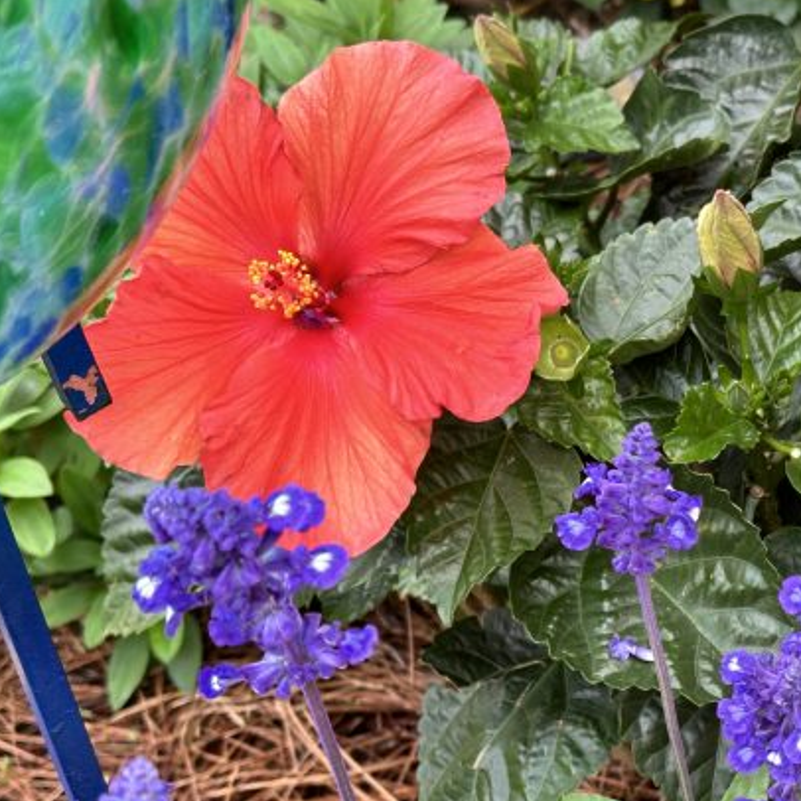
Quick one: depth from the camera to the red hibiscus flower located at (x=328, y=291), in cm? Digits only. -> 71.2
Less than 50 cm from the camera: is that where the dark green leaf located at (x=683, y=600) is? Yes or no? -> No
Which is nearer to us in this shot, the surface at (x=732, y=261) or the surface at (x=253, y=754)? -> surface at (x=732, y=261)
